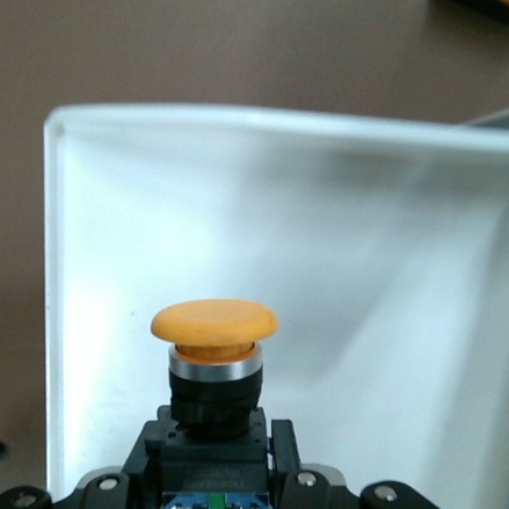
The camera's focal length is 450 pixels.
Seen from the camera, the yellow cap at pixel (206, 329) lies at a depth of 136 mm.
End to end, the yellow cap at pixel (206, 329) spans about 39 mm.
